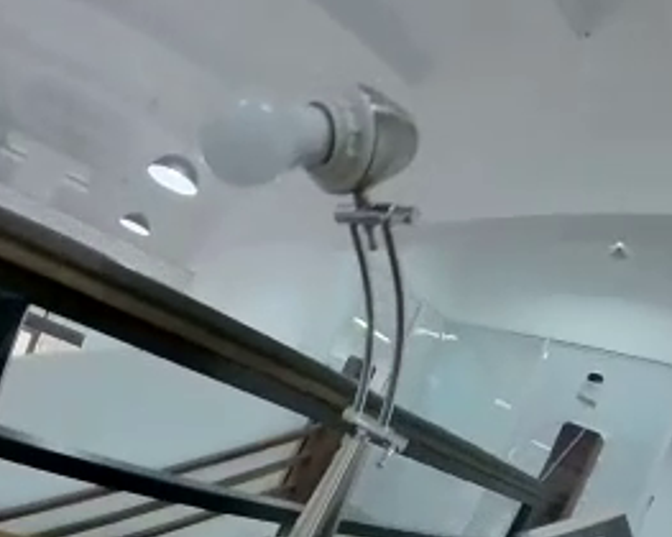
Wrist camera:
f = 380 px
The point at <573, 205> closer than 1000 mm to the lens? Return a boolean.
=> False
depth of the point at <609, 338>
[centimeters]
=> 306.0 cm.
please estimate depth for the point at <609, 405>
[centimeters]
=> 276.7 cm.
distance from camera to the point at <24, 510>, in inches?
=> 47.8 in.
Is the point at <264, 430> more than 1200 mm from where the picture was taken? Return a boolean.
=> True
